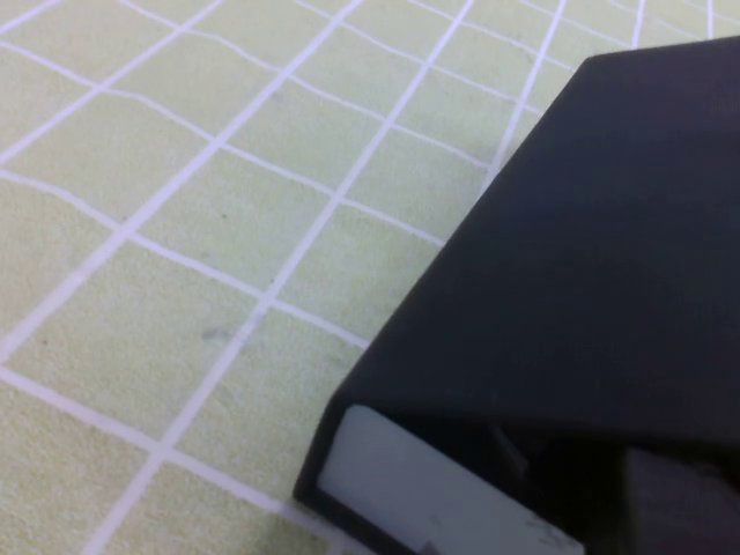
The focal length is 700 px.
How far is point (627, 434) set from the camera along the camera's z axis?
9.2cm

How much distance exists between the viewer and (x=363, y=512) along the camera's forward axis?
13.7 cm

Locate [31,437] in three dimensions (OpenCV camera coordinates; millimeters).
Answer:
(-65, 29, 136)

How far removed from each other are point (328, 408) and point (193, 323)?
0.052 metres

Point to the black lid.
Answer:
(578,254)

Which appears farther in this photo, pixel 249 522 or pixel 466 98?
pixel 466 98

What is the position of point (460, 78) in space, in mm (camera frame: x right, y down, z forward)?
(37, -81, 270)

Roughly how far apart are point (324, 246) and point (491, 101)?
0.368ft

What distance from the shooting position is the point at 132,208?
0.182 m

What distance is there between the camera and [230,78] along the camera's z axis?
23.1cm

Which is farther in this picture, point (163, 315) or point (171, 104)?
point (171, 104)

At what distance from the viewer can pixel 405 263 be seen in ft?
0.640

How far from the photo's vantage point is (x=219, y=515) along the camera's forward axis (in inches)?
5.34

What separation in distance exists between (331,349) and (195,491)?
47 millimetres

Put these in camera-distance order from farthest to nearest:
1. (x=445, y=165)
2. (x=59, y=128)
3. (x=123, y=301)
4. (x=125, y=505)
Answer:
(x=445, y=165), (x=59, y=128), (x=123, y=301), (x=125, y=505)

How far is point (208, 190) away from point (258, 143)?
28mm

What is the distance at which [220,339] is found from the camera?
0.532 ft

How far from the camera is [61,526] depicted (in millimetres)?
127
